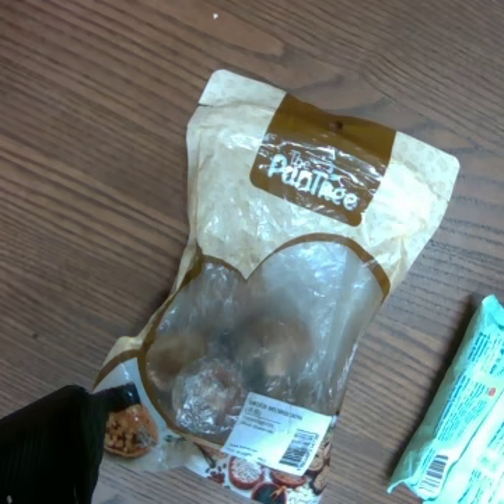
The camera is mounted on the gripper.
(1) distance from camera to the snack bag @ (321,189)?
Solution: Roughly 253 mm.
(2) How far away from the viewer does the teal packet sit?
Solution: Roughly 263 mm.
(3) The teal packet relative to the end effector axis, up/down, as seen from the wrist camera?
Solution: Down: 154 mm.
